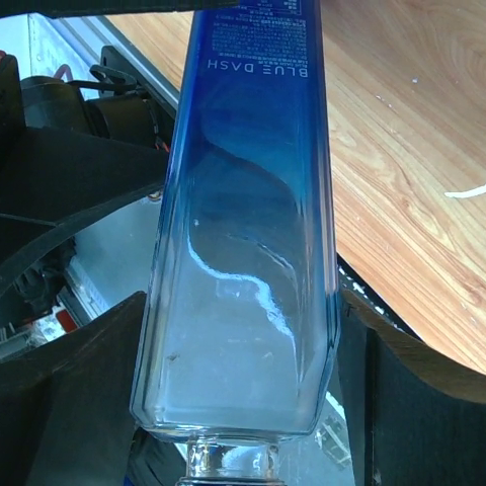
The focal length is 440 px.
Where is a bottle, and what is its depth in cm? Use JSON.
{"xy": [238, 341], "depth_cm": 13.0}
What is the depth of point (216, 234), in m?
0.143
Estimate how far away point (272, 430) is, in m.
0.122
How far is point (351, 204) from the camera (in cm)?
32.0
